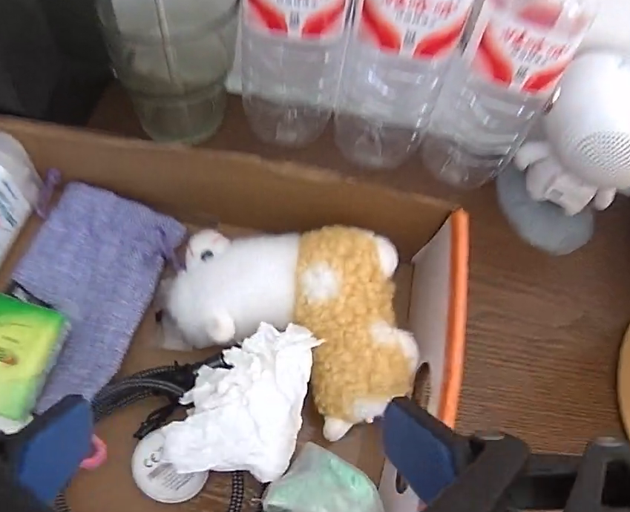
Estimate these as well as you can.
Operator: How far are pixel <243, 222> and pixel <307, 164> from each other?
A: 2.2 cm B: 7.7 cm C: 4.1 cm
Robot: B
Operator: Seen from the camera, which is farther off, pixel <307, 164> or pixel <352, 76>?
A: pixel <307, 164> B: pixel <352, 76>
Robot: A
Operator: Which has the larger distance to the camera, pixel <349, 284> or pixel <243, 222>?
A: pixel <349, 284> B: pixel <243, 222>
Robot: B
Operator: What's the z-distance of pixel <591, 363> from the camera?
A: 33.6 cm B: 7.8 cm C: 16.2 cm
Robot: A
Operator: Based on this photo, what's the distance between pixel <553, 40> and pixel <352, 76>?
A: 11.9 cm B: 18.7 cm C: 29.5 cm
Robot: A
Operator: Estimate how far pixel <517, 84> lies from pixel <349, 284> in the physical scene.
A: 28.1 cm B: 14.7 cm
Robot: B
Operator: For this image, determine the depth of pixel <553, 40>.
A: 25.7 cm B: 14.3 cm
Robot: A
